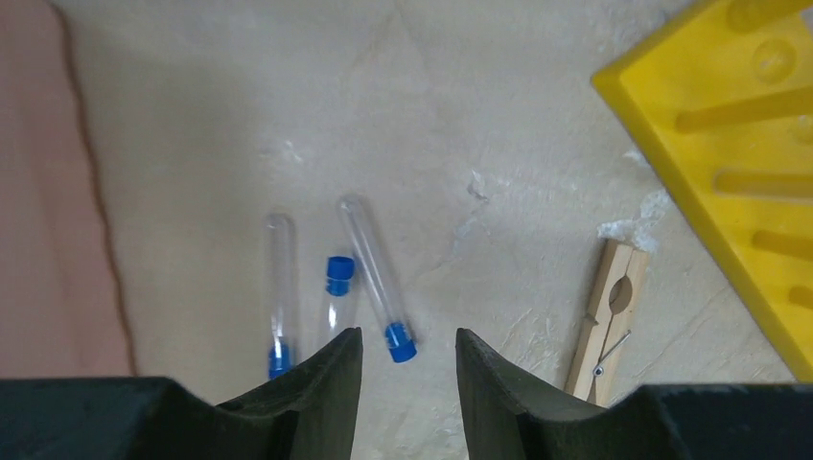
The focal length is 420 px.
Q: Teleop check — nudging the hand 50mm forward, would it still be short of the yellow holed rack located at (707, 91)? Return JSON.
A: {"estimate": true}
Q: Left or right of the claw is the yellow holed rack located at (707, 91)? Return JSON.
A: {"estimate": "right"}
